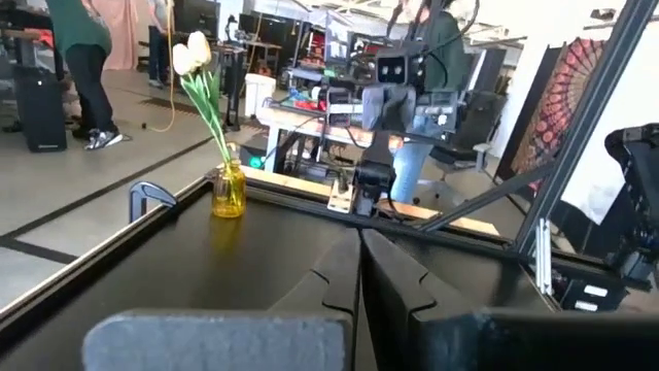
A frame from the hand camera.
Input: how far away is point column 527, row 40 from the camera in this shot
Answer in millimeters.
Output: 3869 millimeters
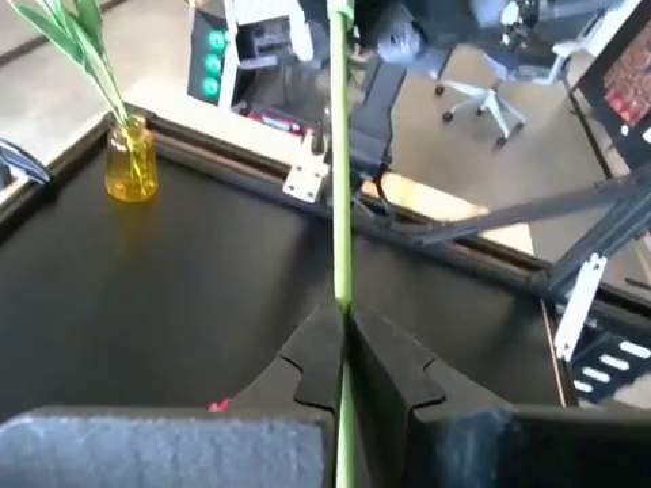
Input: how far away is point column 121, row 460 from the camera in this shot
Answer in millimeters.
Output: 34 millimeters
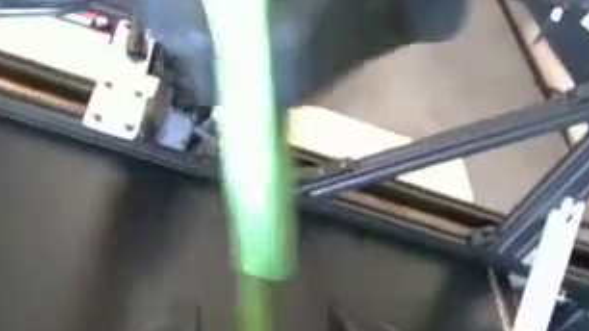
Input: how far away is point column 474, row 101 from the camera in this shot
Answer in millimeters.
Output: 2924 millimeters
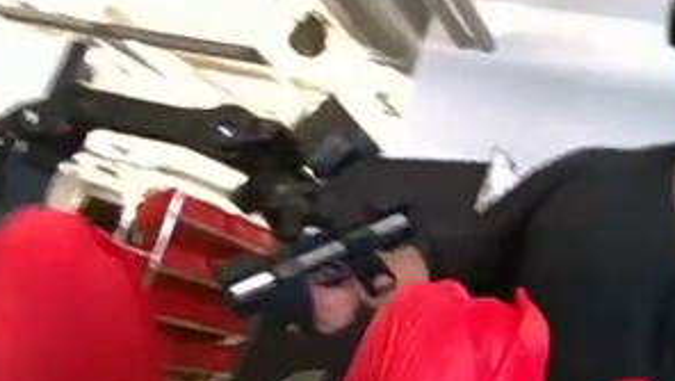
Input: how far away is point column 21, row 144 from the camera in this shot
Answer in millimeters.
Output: 768 millimeters
